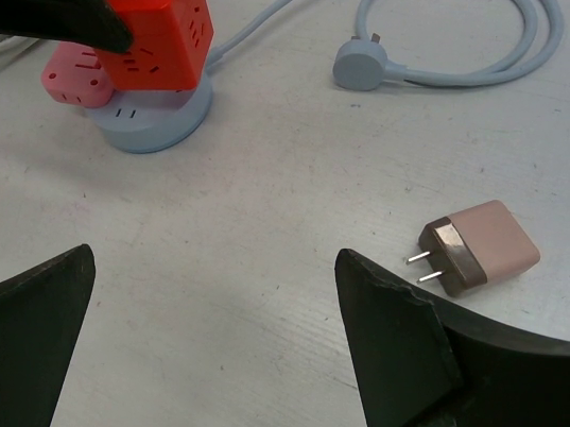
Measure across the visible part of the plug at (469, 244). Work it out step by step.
True span ≈ 4.1 cm
Opposite edges: (458, 211), (482, 284)
Span in the image = √((482 - 458)² + (284 - 211)²) = 77 px
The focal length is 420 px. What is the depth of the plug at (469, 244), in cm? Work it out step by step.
Distance from the camera = focal length · true span / span in the image = 420 · 4.1 / 77 = 22.4 cm
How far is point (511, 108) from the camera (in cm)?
28.0
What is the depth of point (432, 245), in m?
0.23
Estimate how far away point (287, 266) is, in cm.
26.5
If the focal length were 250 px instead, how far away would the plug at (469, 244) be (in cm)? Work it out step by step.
Distance from the camera = focal length · true span / span in the image = 250 · 4.1 / 77 = 13.3 cm
